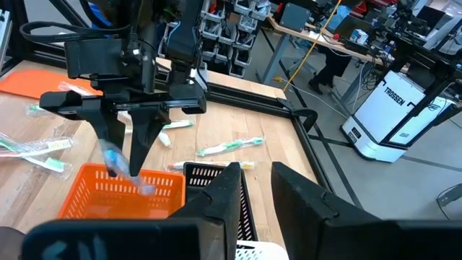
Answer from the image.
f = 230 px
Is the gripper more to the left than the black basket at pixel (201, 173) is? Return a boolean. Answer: False
